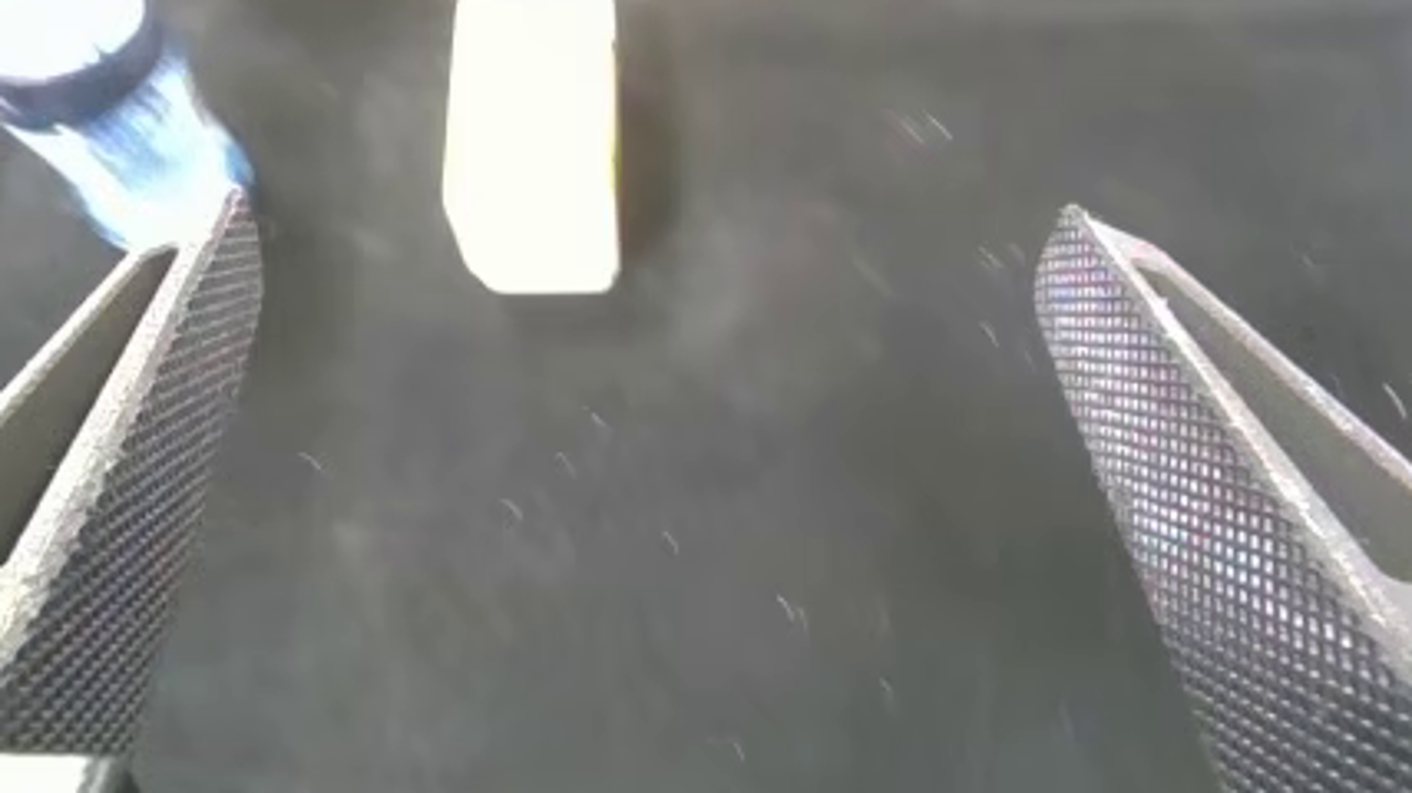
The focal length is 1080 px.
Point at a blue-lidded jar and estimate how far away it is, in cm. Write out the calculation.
Location: (64, 51)
Endpoints: (35, 150), (167, 35)
Apparent span = sqrt((167 - 35)**2 + (150 - 35)**2) = 175 px
True span ~ 4.5 cm
Distance from the camera = focal length * true span / apparent span = 1080 * 4.5 / 175 = 27.8 cm
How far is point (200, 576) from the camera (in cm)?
28.2
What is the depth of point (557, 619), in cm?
26.9
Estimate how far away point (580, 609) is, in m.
0.270
